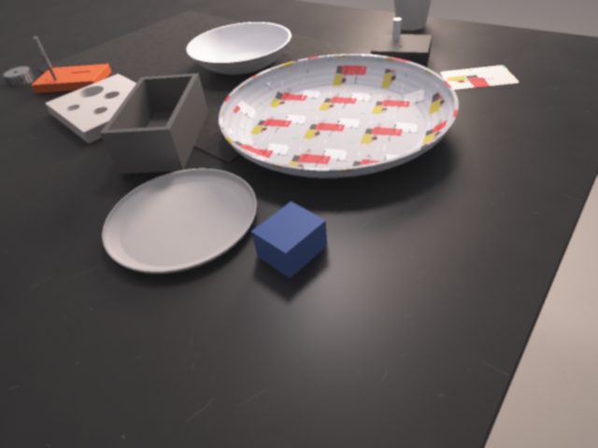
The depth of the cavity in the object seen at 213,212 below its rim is 0.8 centimeters.
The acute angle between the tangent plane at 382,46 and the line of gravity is 90 deg.
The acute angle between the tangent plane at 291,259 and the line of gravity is 1 deg.
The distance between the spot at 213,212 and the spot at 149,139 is 11.0 centimeters.
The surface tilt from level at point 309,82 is 30 deg.
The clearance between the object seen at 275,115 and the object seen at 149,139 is 3.3 centimeters.
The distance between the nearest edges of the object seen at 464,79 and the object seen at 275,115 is 4.1 centimeters.
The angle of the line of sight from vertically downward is 48 deg.
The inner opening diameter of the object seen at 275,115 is 26.1 centimeters.
